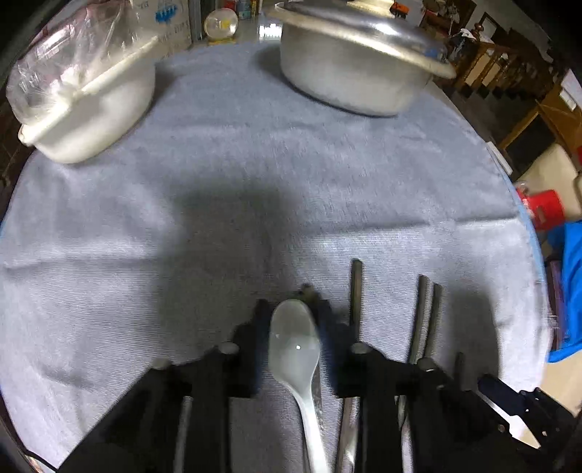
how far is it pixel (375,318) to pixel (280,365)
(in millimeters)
67 millimetres
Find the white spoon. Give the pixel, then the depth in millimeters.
(297,349), 111 millimetres
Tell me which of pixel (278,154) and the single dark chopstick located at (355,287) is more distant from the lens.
pixel (278,154)
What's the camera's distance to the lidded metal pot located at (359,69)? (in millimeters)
154 millimetres
